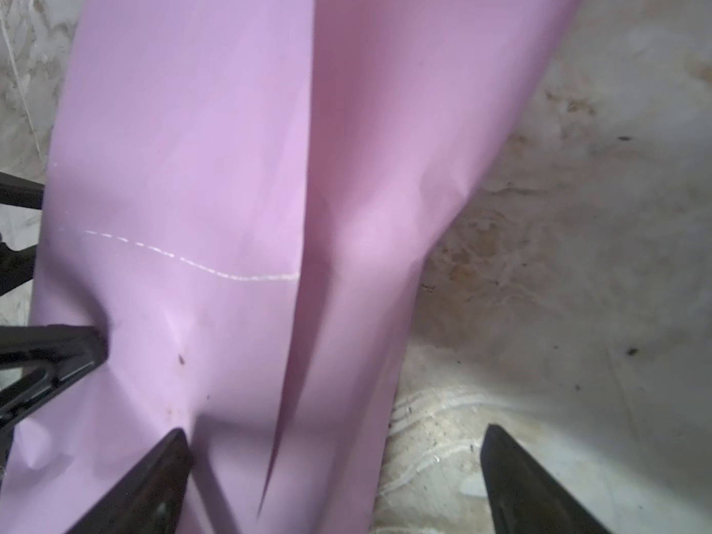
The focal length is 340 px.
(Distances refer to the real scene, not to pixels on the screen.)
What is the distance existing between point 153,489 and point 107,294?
61 millimetres

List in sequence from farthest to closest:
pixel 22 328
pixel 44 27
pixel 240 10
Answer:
pixel 44 27 > pixel 22 328 > pixel 240 10

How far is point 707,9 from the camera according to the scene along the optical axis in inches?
3.96

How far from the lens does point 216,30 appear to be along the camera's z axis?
0.07m

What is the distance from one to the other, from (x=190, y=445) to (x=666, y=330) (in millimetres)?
141

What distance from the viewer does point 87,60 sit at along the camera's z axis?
0.09 meters

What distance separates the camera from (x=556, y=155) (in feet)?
0.39

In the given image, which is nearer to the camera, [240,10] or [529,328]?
[240,10]

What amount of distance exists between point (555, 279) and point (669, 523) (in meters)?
0.07

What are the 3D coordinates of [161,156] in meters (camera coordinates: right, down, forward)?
(-0.048, -0.026, 0.081)

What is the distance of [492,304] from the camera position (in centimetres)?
12.9

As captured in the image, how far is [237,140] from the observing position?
6.4 cm

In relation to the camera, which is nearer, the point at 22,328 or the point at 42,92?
the point at 22,328

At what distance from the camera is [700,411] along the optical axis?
0.353 ft

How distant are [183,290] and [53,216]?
71 mm

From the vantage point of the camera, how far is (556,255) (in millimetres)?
120

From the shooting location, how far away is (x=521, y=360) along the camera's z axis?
0.13 m

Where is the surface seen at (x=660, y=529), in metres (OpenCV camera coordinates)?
(0.092, 0.074, 0.113)

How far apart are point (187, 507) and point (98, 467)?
0.05 metres

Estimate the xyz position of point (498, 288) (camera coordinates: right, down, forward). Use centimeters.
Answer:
(5.1, 0.7, 12.8)

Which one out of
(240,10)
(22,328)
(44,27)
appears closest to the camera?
(240,10)

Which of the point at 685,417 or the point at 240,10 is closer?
the point at 240,10

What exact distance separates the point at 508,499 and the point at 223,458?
0.07 metres
